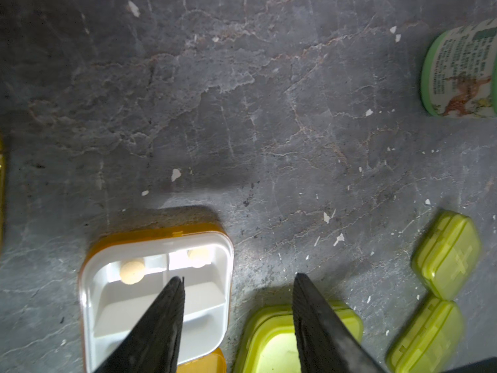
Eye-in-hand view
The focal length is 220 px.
Would telling the robot to swing its gripper leftward in the camera frame send it away from it or toward it, with respect to the translucent yellow-green lid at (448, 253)?
Answer:
Away from it.
If a depth map placed the green-lidded jar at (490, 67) at the distance where the translucent yellow-green lid really is, would the mapped distance for the green-lidded jar be too high or too low?
Answer:
Too high.
Leaving out the nearer of the green-lidded jar and the translucent yellow-green lid to the camera, is the translucent yellow-green lid the one left?
Answer:
Yes.
In a left-right mirrored copy of this photo, which side shows the green-lidded jar, left or right?
Answer:
Left.
To tow the translucent yellow-green lid toward the nearer side edge of the picture, do you pull it left?
Answer:
No.
